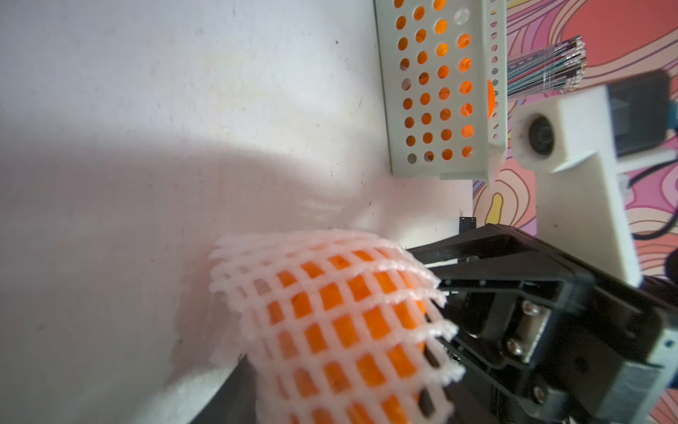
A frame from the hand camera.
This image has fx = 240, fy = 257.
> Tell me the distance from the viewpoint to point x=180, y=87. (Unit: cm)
Estimated at 8.6 cm.
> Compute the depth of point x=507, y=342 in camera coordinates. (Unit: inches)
Its depth is about 5.1 in.
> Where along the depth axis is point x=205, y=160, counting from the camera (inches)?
Close to 3.7 in.
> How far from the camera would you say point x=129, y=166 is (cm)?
7.5 cm.
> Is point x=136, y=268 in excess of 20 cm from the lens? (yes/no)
no
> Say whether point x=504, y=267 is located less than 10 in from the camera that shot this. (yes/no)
yes
